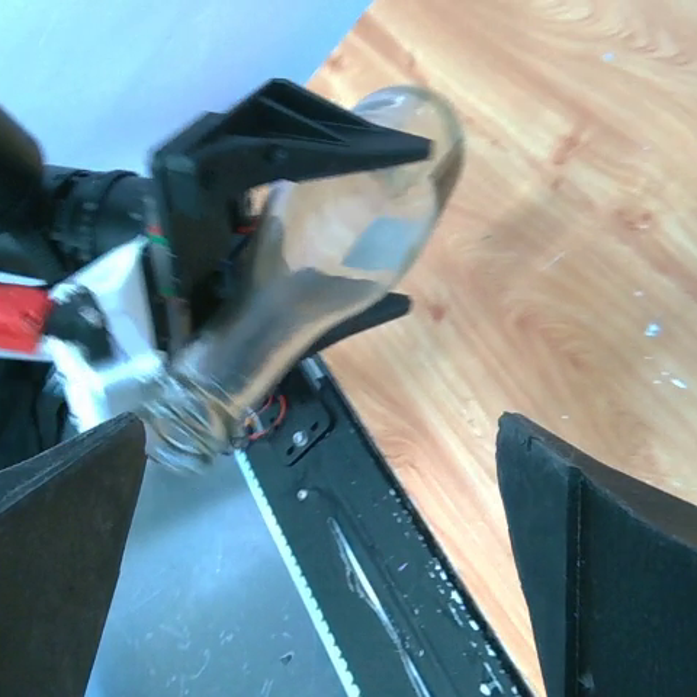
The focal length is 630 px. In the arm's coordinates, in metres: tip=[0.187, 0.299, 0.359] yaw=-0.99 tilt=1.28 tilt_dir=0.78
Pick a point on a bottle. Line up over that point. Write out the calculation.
Bottle: pixel (343, 233)
Spot straight below the gripper: (626, 522)
Gap right in the picture ≈ -0.054 m
Gap up in the picture ≈ 0.114 m
Picture right, in the arm's axes = (cos(yaw), sin(yaw)) = (cos(-0.99), sin(-0.99)) = (0.549, -0.836)
Picture up, in the arm's axes = (-sin(yaw), cos(yaw)) = (0.836, 0.549)
Move = gap right · picture right + gap up · picture up = -0.054 · (0.549, -0.836) + 0.114 · (0.836, 0.549) = (0.066, 0.108) m
Goal = tip + move = (0.187, 0.299) + (0.066, 0.108) = (0.253, 0.407) m
Distance to move = √(0.066² + 0.108²) = 0.127 m
Lined up before the move (within 0.02 m)? 0.127 ≥ 0.02, so no
